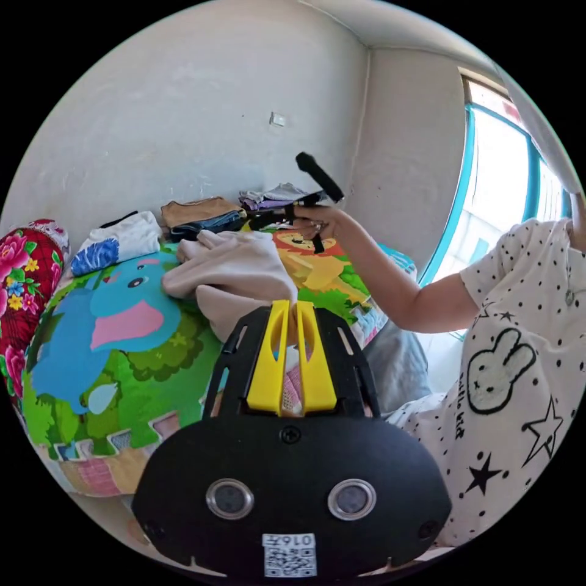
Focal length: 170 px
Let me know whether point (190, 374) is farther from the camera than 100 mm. yes
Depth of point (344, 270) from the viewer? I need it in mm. Looks like 472 mm.
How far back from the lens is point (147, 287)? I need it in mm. It's about 315 mm away.
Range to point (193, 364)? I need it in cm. About 20.4 cm.
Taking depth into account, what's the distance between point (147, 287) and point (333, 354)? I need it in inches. Just about 17.2 in.
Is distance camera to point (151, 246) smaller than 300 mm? no
